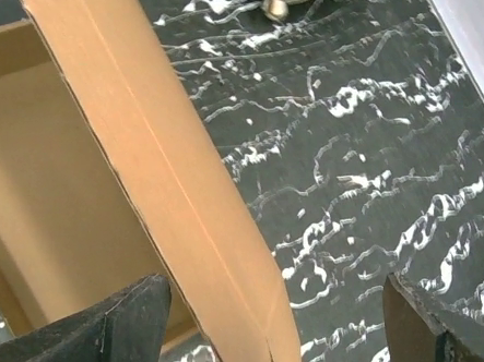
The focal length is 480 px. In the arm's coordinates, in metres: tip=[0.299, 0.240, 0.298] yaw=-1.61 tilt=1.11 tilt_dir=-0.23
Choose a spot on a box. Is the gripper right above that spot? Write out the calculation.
Box: at (63, 152)
Going straight down, the gripper lands at: (169, 308)
Error right in the image ~ -0.093 m
Error up in the image ~ 0.128 m
Image right, in the arm's axes = (cos(yaw), sin(yaw)) = (cos(-1.61), sin(-1.61)) = (-0.039, -0.999)
Image up, in the arm's axes = (-sin(yaw), cos(yaw)) = (0.999, -0.039)
Move = error right * image right + error up * image up = -0.093 * (-0.039, -0.999) + 0.128 * (0.999, -0.039) = (0.131, 0.088) m
Goal = tip + move = (0.299, 0.240) + (0.131, 0.088) = (0.430, 0.328) m
Distance to move = sqrt(0.131**2 + 0.088**2) = 0.158 m
Lined up (within 0.02 m)? 0.158 >= 0.02, so no
